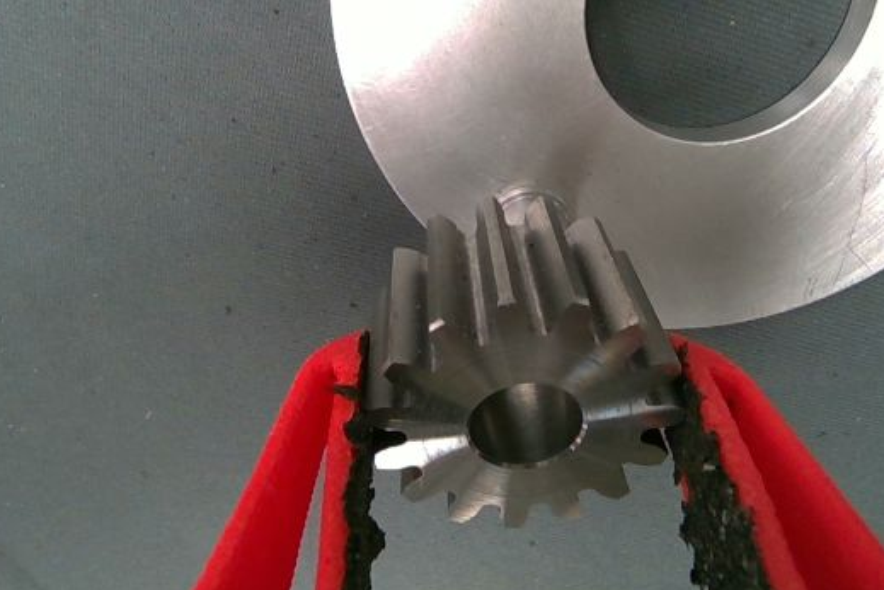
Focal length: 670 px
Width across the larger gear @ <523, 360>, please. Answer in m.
roughly 0.038 m
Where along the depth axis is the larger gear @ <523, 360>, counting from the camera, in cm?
roughly 8.0 cm
